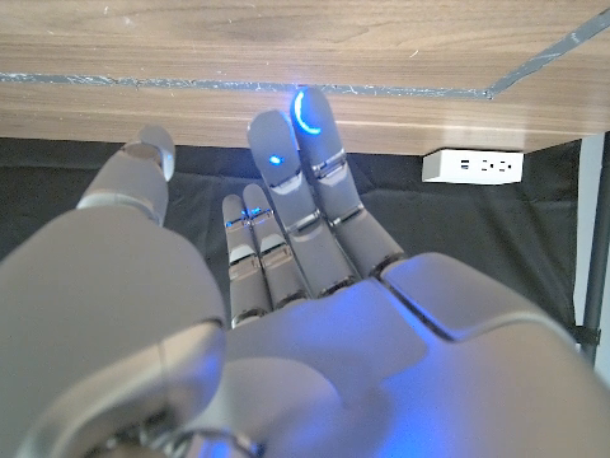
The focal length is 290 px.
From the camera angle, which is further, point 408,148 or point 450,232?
point 450,232

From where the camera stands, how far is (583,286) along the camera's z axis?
50.9 cm

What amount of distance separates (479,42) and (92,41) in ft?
0.962

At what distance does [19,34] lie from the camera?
210 mm

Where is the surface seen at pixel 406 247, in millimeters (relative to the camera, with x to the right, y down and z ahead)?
(193, 34, 565)

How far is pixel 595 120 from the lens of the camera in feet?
1.186

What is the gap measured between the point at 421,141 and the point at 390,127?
0.088m

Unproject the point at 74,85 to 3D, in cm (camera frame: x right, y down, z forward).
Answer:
(-24.9, -14.1, 29.3)

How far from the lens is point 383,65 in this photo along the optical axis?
9.72 inches

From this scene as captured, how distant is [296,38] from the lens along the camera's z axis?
0.212 metres

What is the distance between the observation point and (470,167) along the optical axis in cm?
50.7

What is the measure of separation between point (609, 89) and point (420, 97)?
0.162 m

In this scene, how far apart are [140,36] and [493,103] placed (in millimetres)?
341

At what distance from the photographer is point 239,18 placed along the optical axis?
0.629 ft

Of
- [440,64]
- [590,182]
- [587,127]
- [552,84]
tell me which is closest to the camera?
[440,64]

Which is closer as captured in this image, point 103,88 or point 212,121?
point 103,88

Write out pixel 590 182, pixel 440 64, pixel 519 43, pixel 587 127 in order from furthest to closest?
pixel 590 182, pixel 587 127, pixel 440 64, pixel 519 43

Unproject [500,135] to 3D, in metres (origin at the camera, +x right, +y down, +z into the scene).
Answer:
(0.276, -0.122, 0.429)

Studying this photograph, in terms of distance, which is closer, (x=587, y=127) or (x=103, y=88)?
(x=103, y=88)

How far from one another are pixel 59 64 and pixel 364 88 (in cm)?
28.9

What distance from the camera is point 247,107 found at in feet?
1.121

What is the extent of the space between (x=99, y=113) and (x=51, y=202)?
0.942 ft

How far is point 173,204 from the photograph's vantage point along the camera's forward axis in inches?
21.38
